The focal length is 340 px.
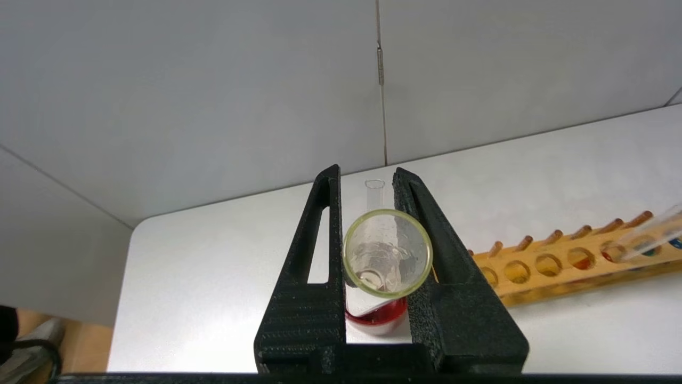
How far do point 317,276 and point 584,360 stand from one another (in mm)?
297

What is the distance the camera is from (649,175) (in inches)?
16.94

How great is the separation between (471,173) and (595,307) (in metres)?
0.20

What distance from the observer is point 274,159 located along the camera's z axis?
0.45 meters

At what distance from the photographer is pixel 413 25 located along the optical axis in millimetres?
311

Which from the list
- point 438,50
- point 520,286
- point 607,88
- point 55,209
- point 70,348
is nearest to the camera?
point 520,286

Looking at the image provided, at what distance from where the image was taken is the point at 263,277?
44.4 centimetres

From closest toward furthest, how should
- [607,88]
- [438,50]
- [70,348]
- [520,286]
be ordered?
[520,286]
[438,50]
[607,88]
[70,348]

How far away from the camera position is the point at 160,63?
0.999 ft

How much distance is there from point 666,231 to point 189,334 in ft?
1.69

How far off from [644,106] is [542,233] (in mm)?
255

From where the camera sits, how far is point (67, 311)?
82.5 centimetres

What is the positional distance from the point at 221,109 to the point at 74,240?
1.266 feet

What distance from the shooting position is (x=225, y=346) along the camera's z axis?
1.336 feet

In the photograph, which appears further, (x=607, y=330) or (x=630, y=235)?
(x=607, y=330)

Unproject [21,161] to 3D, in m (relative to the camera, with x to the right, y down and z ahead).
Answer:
(-0.355, -0.031, 0.382)

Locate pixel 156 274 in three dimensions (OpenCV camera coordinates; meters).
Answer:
(-0.250, 0.117, 0.471)

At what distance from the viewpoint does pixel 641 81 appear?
428 millimetres

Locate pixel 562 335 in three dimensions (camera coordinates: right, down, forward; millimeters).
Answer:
(236, 153, 357)

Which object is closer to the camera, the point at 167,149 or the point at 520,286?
the point at 520,286

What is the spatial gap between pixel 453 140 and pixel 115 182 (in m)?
0.45

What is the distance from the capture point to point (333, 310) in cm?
7.5

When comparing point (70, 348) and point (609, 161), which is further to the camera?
point (70, 348)
